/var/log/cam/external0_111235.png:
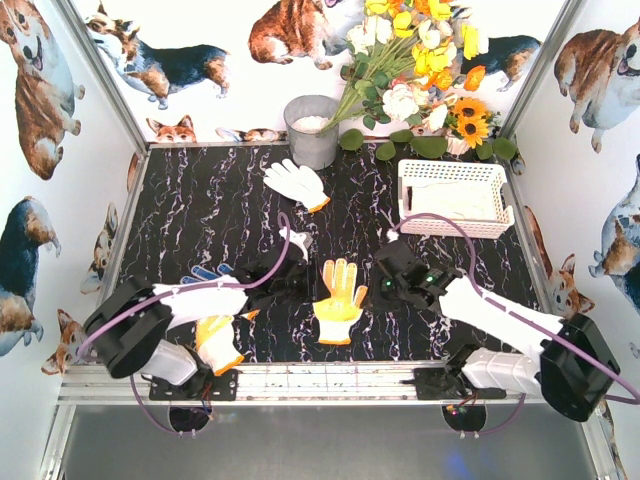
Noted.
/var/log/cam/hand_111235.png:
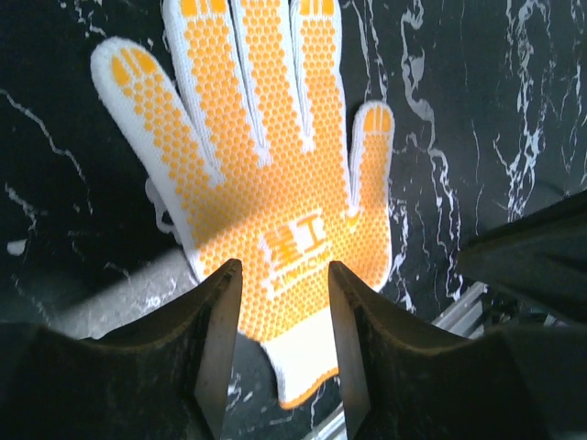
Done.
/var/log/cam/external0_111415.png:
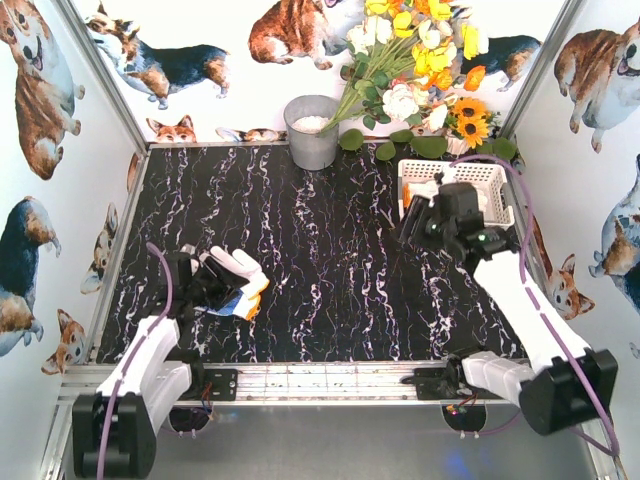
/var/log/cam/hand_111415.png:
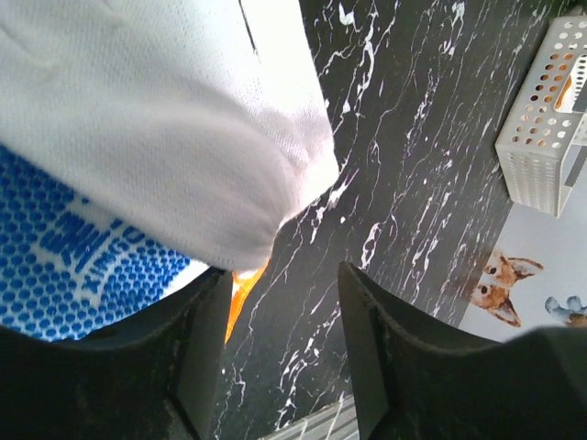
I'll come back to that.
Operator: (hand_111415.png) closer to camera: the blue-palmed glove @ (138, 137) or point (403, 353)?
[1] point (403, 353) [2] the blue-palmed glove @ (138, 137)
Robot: [1] point (403, 353)
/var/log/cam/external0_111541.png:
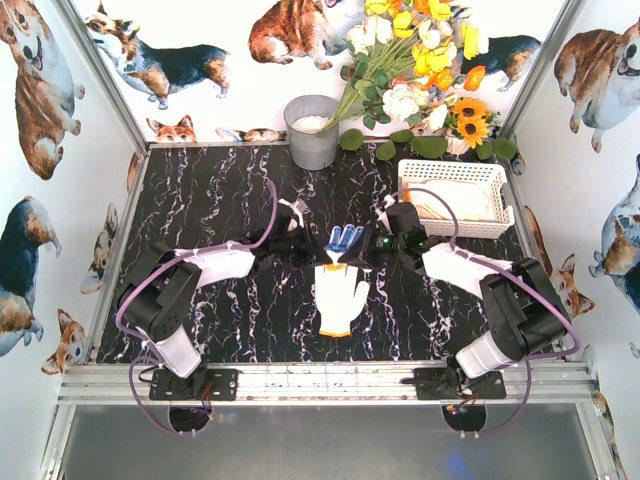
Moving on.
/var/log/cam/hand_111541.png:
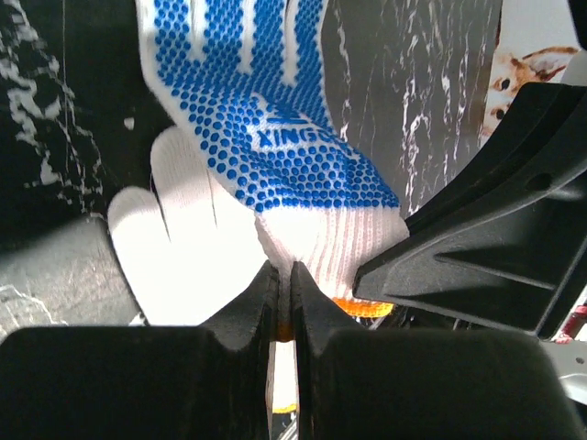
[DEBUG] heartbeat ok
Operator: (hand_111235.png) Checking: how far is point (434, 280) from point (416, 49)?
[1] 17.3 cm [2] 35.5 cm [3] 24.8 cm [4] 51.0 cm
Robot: [1] 17.3 cm
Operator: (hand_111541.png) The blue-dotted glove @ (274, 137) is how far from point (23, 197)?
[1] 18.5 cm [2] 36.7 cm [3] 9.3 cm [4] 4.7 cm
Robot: [3] 9.3 cm
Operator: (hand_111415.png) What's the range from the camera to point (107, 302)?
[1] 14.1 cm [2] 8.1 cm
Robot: [1] 14.1 cm
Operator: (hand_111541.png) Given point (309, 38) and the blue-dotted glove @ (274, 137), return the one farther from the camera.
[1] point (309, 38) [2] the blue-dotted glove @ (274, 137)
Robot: [1] point (309, 38)
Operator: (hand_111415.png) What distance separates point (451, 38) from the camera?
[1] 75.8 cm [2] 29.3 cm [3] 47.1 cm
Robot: [2] 29.3 cm
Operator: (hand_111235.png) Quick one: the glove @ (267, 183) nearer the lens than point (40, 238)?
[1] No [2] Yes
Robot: [1] No
